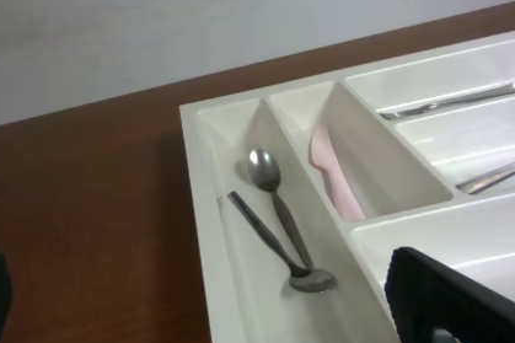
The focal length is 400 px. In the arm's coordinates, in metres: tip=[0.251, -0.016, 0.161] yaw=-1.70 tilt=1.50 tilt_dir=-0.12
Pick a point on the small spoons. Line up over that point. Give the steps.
Small spoons: pixel (280, 214)
Spot straight below the gripper: below the image
Error right in the image ≈ 0.037 m
Error up in the image ≈ 0.194 m
Image right, in the arm's axes = (cos(yaw), sin(yaw)) = (cos(-1.70), sin(-1.70)) = (-0.129, -0.992)
Image up, in the arm's axes = (-sin(yaw), cos(yaw)) = (0.992, -0.129)
Move = error right × image right + error up × image up = 0.037 × (-0.129, -0.992) + 0.194 × (0.992, -0.129) = (0.188, -0.062) m
New position = tip + move = (0.251, -0.016) + (0.188, -0.062) = (0.439, -0.078) m
Distance to move = √(0.188² + (-0.062)²) = 0.198 m
Lined up before the move (within 0.02 m)? 0.198 ≥ 0.02, so no
